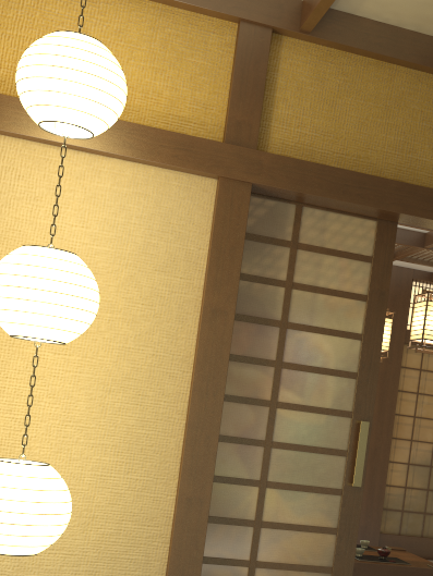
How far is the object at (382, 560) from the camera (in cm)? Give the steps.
Edges: (355, 558), (410, 563)
Actual size ≈ 39.5 cm
Size in pixels = √((410 − 355)² + (563 − 558)²) = 55 px
Focal length ≈ 970 px
Depth = focal length × actual size ÷ size in pixels = 970 × 39.5 ÷ 55 = 696.6 cm
